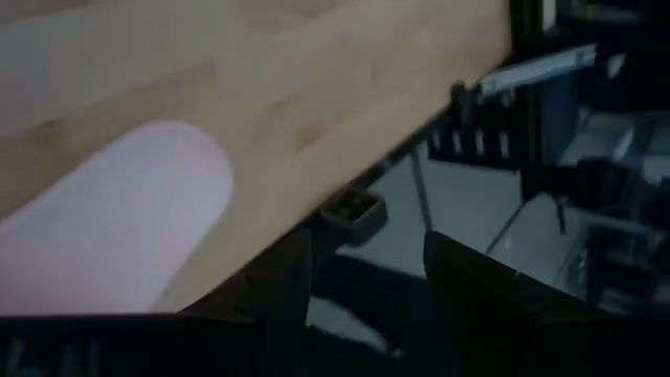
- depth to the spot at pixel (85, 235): 8.0 inches
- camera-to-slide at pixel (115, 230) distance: 8.5 inches
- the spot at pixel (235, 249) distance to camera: 10.6 inches
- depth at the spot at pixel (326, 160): 12.4 inches
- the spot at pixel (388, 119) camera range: 14.2 inches
